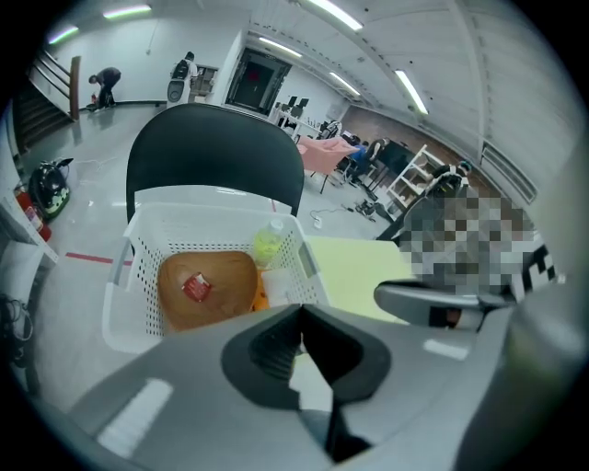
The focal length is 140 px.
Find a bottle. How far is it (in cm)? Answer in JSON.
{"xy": [269, 237], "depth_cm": 29.4}
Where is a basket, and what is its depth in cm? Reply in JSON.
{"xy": [180, 221], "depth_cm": 24.0}
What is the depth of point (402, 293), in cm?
10.7
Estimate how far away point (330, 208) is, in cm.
193.8
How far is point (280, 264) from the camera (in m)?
0.379
